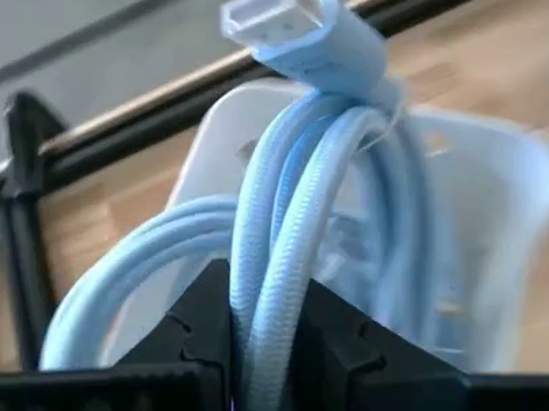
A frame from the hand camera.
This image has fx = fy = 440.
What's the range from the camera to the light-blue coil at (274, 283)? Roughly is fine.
About 8 centimetres.
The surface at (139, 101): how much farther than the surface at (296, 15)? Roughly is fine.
About 22 centimetres.
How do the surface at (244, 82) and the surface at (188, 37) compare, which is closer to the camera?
The surface at (244, 82).
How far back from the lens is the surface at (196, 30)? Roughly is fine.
About 146 centimetres.
